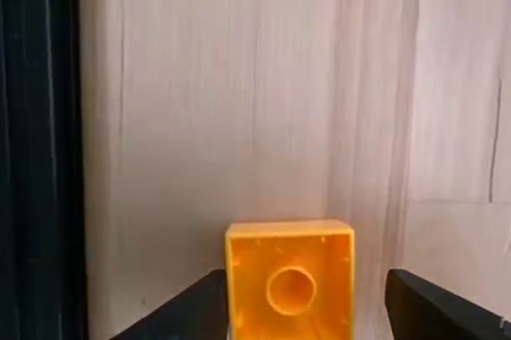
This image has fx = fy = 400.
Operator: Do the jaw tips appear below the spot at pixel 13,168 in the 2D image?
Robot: Yes.
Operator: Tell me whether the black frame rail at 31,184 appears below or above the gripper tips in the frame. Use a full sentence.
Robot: The black frame rail at 31,184 appears above the gripper tips in the frame.
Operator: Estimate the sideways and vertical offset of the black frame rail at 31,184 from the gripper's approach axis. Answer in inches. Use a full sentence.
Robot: The gripper should go 3.2 in to the left and 1.0 in up.
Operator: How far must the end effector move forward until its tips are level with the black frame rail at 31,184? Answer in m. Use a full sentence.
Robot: Ignoring sideways offset, the black frame rail at 31,184 is ahead of the fingertips along the gripper's axis by 0.017 m.
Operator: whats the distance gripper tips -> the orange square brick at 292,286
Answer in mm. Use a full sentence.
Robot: From the fingertips, the distance to the orange square brick at 292,286 comes to 10 mm.
